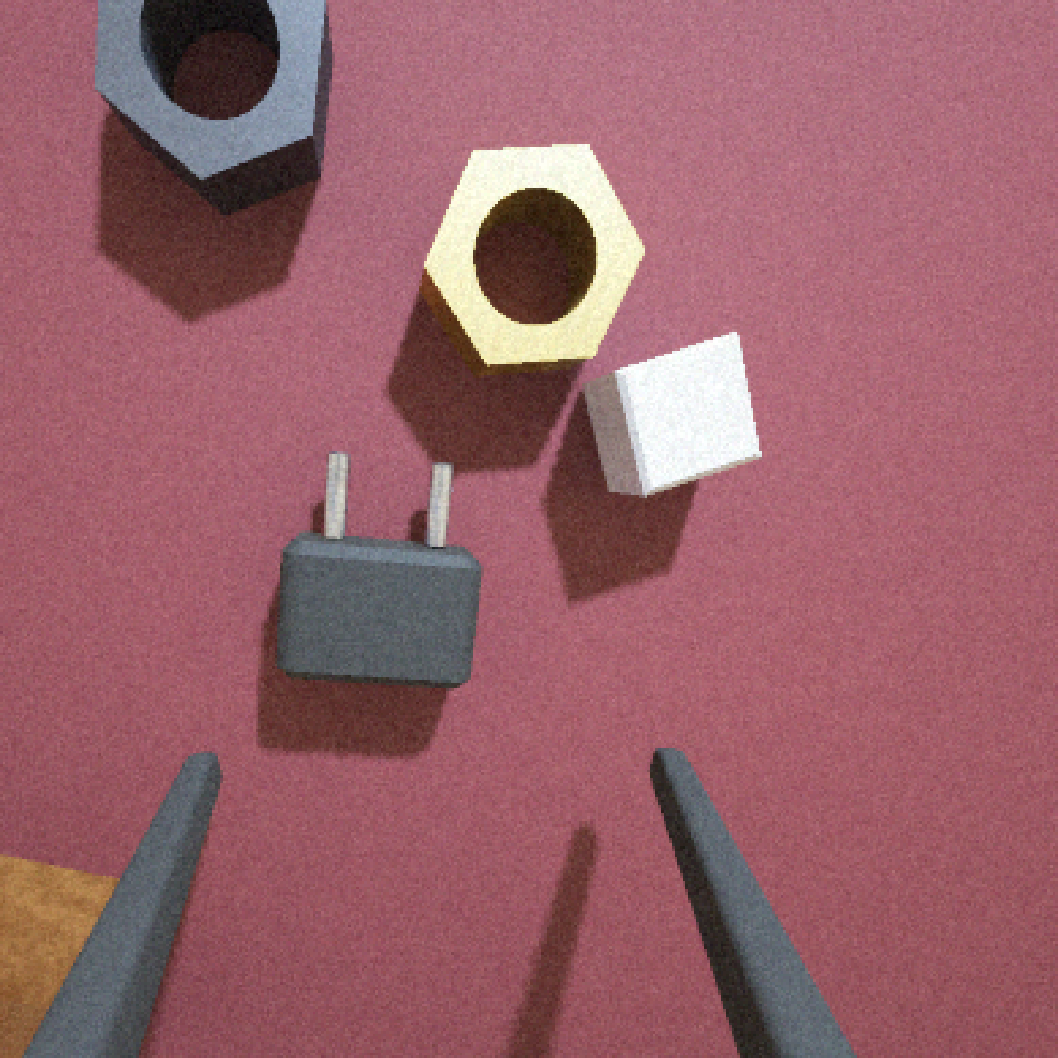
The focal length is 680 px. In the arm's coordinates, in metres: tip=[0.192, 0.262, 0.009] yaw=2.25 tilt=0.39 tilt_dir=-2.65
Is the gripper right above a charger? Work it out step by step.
Charger: pixel (379, 596)
Spot straight below the gripper: (429, 726)
Gap right in the image ~ -0.010 m
Gap up in the image ~ 0.032 m
Image right, in the arm's axes = (cos(yaw), sin(yaw)) = (cos(2.25), sin(2.25)) = (-0.628, 0.778)
Image up, in the arm's axes = (-sin(yaw), cos(yaw)) = (-0.778, -0.628)
Move = gap right * image right + gap up * image up = -0.010 * (-0.628, 0.778) + 0.032 * (-0.778, -0.628) = (-0.019, -0.028) m
New position = tip + move = (0.192, 0.262) + (-0.019, -0.028) = (0.173, 0.234) m
Length of the move = sqrt((-0.019)**2 + (-0.028)**2) = 0.034 m
Lined up (within 0.02 m)? 0.034 >= 0.02, so no
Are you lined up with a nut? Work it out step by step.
Nut: pixel (558, 210)
Spot straight below the gripper: (429, 726)
Gap right in the image ~ 0.022 m
Gap up in the image ~ 0.098 m
Image right, in the arm's axes = (cos(yaw), sin(yaw)) = (cos(2.25), sin(2.25)) = (-0.628, 0.778)
Image up, in the arm's axes = (-sin(yaw), cos(yaw)) = (-0.778, -0.628)
Move = gap right * image right + gap up * image up = 0.022 * (-0.628, 0.778) + 0.098 * (-0.778, -0.628) = (-0.090, -0.044) m
New position = tip + move = (0.192, 0.262) + (-0.090, -0.044) = (0.102, 0.218) m
Length of the move = sqrt((-0.090)**2 + (-0.044)**2) = 0.100 m
Lined up (within 0.02 m)? 0.100 >= 0.02, so no
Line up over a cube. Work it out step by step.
Cube: pixel (673, 417)
Spot straight below the gripper: (429, 726)
Gap right in the image ~ 0.041 m
Gap up in the image ~ 0.063 m
Image right, in the arm's axes = (cos(yaw), sin(yaw)) = (cos(2.25), sin(2.25)) = (-0.628, 0.778)
Image up, in the arm's axes = (-sin(yaw), cos(yaw)) = (-0.778, -0.628)
Move = gap right * image right + gap up * image up = 0.041 * (-0.628, 0.778) + 0.063 * (-0.778, -0.628) = (-0.075, -0.008) m
New position = tip + move = (0.192, 0.262) + (-0.075, -0.008) = (0.117, 0.254) m
Length of the move = sqrt((-0.075)**2 + (-0.008)**2) = 0.075 m
Lined up to begin with (within 0.02 m)? 0.075 >= 0.02, so no
